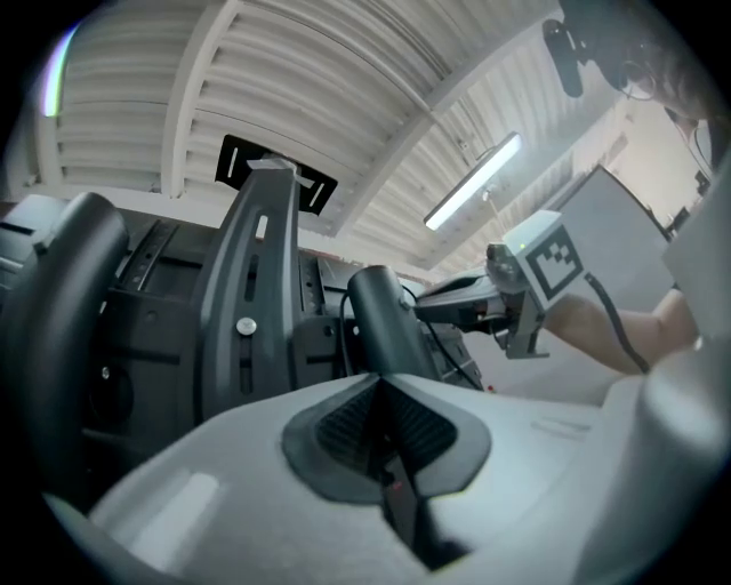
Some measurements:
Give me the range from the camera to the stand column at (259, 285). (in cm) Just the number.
11.1
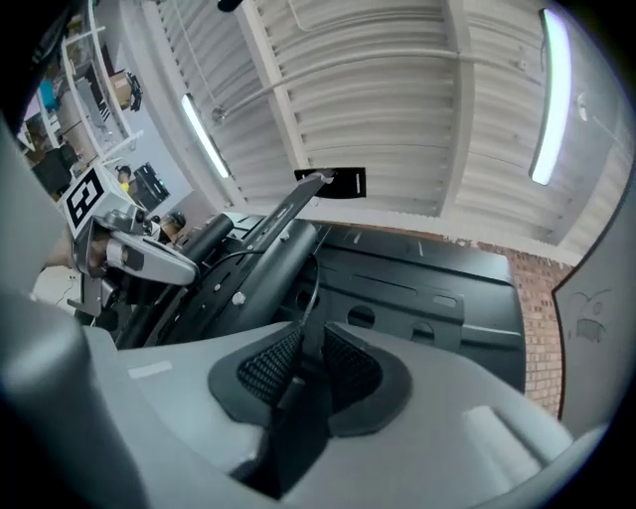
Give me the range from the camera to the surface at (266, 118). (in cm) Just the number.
128.9
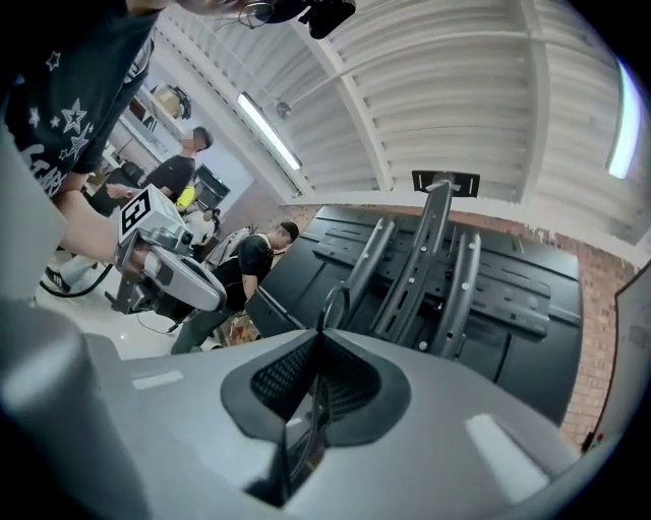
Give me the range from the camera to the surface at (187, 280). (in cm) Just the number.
12.7
